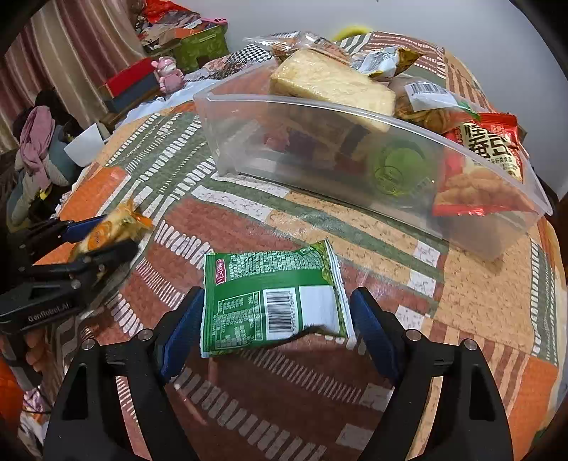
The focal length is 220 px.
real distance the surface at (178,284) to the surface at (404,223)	15.8 centimeters.
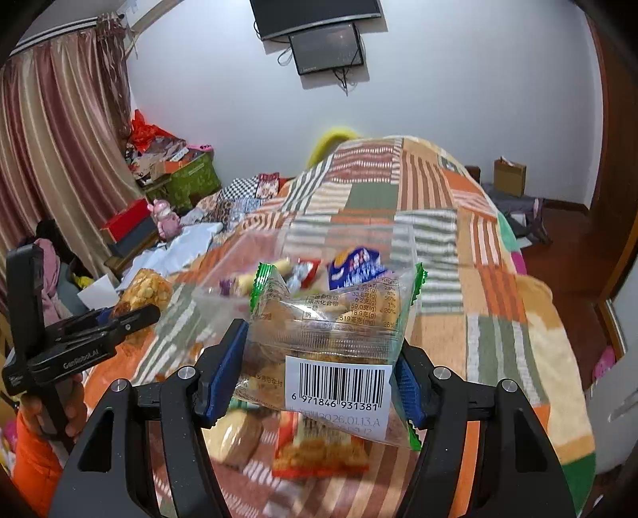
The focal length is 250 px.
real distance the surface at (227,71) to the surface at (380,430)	191.0 centimeters.
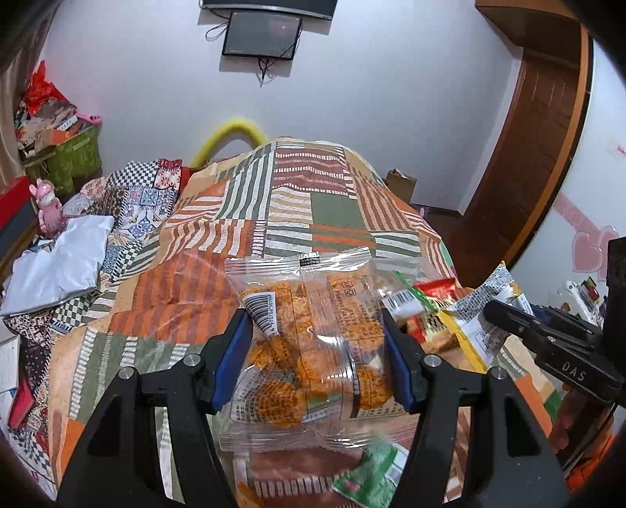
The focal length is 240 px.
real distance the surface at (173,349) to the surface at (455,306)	27.7 centimeters.
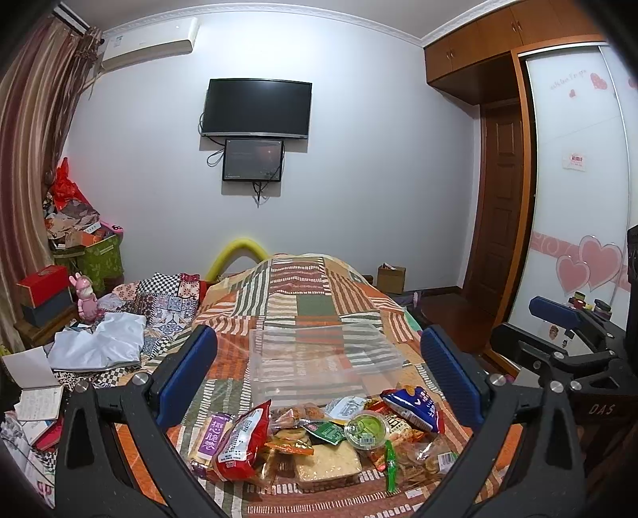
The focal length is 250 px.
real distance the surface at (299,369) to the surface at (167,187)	160.1 centimeters.
